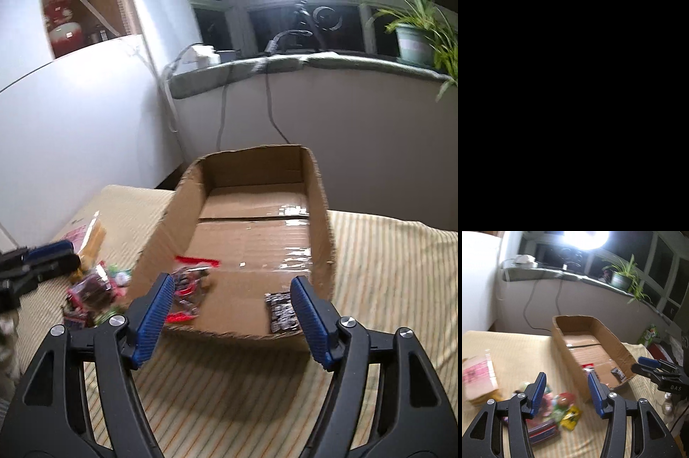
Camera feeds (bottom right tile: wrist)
| the dark red flat pack at (543, 432) range from camera | 11.9 centimeters. |
| the flat pink-labelled packet at (479, 379) depth from viewpoint | 13.3 centimeters. |
| farther item, the yellow wrapper at (571, 419) vs point (623, 364) | Point (623, 364). |
| depth of point (543, 418) | 15.9 centimeters. |
| distance between the flat pink-labelled packet at (479, 379) and point (635, 407) | 23.8 centimeters. |
